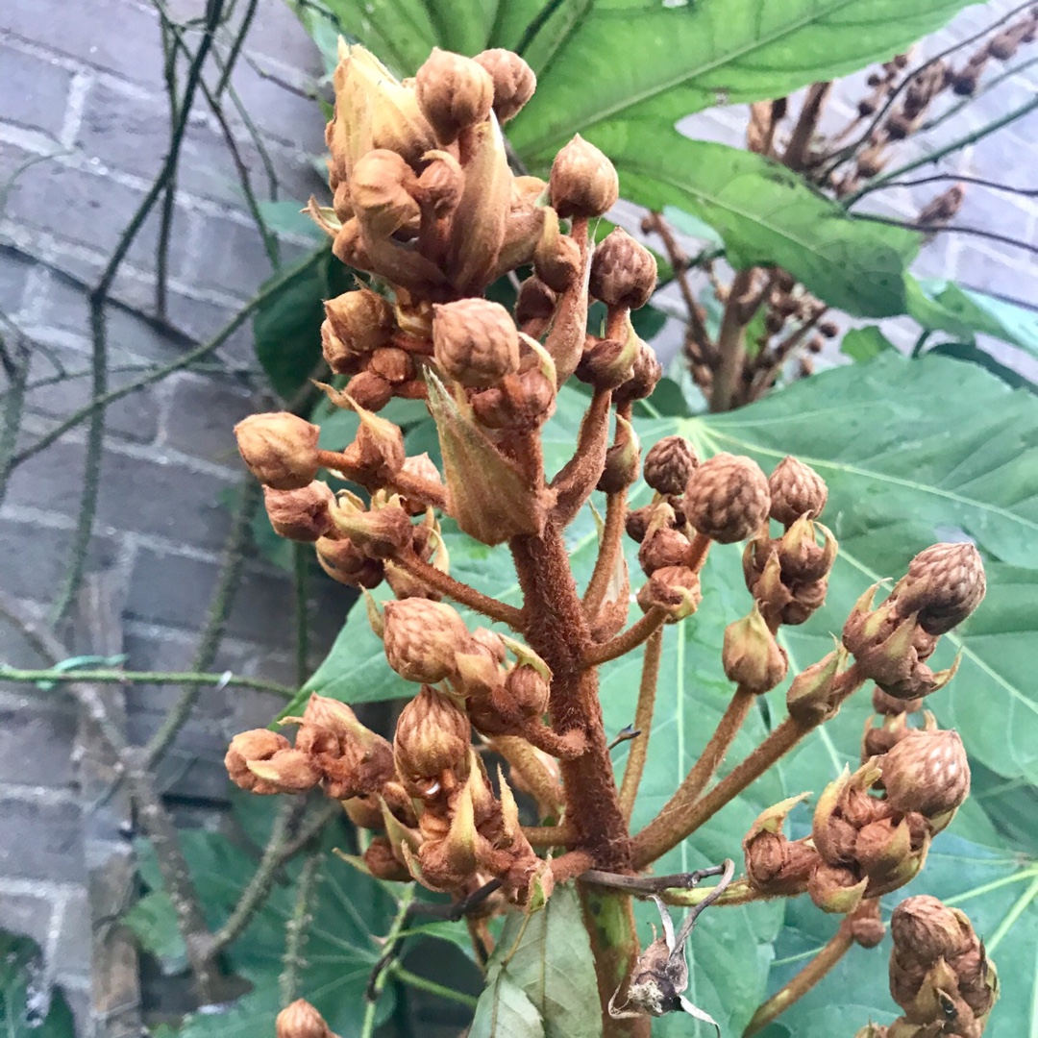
distance between the brown fuzzy flower bud at x=453, y=92 and the flower bud cluster at x=794, y=552: 16.4 centimeters
closer to viewer the fuzzy brown stem at x=731, y=781 vs the thin twig at x=210, y=621: the fuzzy brown stem
width of the fuzzy brown stem at x=731, y=781: 0.7 centimeters
the flower bud cluster at x=794, y=552 z distance from camera: 36.7 centimeters
closest to lens, the brown fuzzy flower bud at x=453, y=92 or the weathered brick at x=207, y=417: the brown fuzzy flower bud
